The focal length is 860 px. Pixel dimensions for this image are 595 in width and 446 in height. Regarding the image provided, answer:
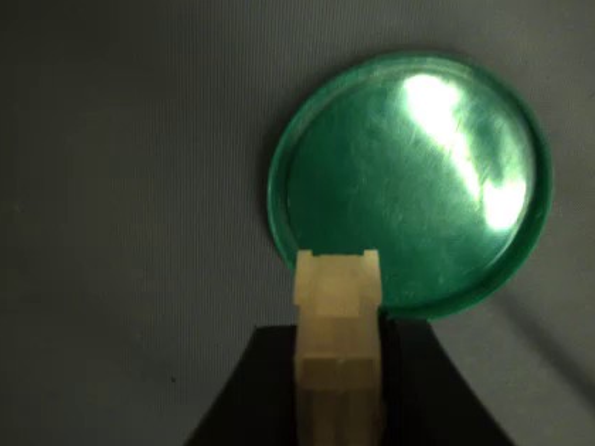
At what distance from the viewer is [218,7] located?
0.278m

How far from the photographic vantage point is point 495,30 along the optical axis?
11.08 inches

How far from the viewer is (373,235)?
30.7 cm

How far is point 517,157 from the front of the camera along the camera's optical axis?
0.970 ft

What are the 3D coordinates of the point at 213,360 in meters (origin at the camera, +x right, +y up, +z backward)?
(-0.031, -0.050, -0.316)

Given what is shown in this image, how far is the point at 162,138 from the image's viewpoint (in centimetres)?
29.1

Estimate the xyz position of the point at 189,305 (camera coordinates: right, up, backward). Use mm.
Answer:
(-39, -29, -309)

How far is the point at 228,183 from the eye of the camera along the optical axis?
29.5 cm

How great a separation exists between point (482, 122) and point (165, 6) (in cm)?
11.1

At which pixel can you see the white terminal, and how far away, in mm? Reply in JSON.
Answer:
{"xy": [336, 374], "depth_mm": 100}

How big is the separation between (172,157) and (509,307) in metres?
0.134

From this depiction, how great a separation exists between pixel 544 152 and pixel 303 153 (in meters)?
0.082

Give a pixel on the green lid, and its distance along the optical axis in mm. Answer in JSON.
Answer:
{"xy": [410, 180], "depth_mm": 299}

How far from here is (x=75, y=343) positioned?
1.028 ft

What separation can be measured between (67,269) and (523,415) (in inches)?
7.04

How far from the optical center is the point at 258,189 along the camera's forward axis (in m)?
0.296
